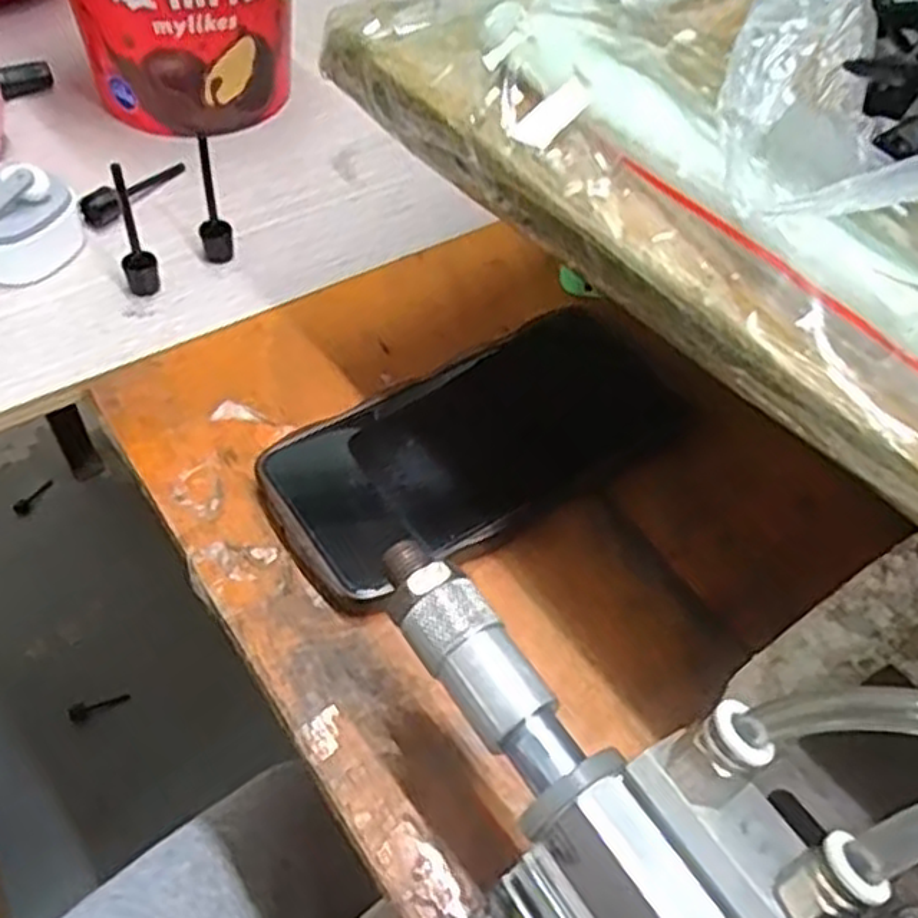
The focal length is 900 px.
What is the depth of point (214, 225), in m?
0.40
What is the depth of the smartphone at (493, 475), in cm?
35.3
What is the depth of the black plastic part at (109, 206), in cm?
45.1
